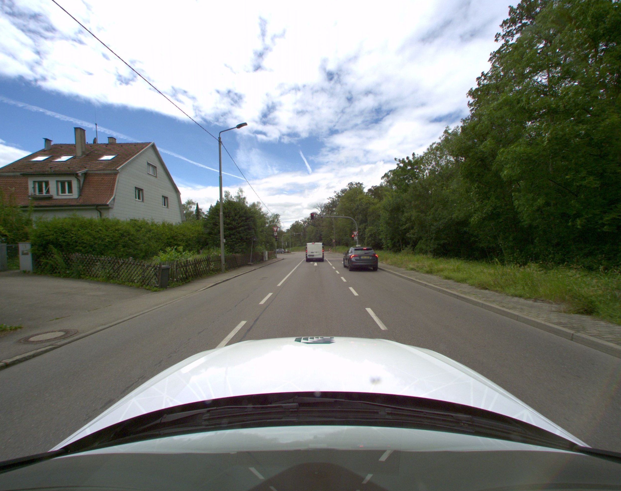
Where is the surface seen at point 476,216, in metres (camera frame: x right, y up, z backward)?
(10.52, 1.79, -15.15)

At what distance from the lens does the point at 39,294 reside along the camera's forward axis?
7.70 m

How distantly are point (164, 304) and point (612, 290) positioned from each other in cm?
1067

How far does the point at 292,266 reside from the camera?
20364 millimetres

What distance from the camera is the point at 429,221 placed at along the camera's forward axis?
70.0 ft

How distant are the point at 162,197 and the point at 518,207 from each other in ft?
98.7

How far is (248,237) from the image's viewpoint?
20209 mm

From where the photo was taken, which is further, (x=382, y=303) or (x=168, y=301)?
(x=168, y=301)

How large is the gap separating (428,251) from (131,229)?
22078mm

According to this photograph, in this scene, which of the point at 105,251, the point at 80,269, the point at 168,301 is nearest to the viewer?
the point at 168,301

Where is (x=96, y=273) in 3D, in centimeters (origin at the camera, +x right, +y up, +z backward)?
(-919, -117, -1035)

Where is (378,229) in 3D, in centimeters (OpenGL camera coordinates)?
(1067, 247, -3739)

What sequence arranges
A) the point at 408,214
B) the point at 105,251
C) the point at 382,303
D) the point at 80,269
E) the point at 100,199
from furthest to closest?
the point at 408,214, the point at 100,199, the point at 105,251, the point at 80,269, the point at 382,303

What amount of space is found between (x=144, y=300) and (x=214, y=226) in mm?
12170

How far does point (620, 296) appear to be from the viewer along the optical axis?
4.36m

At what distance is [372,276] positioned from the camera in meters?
12.2

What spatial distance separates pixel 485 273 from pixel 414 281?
2399 millimetres

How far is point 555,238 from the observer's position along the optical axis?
1105 centimetres

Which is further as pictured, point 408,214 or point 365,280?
point 408,214

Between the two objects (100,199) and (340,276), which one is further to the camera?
(100,199)

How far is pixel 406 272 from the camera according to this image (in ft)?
40.9

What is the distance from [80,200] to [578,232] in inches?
1195

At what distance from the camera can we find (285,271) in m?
15.5
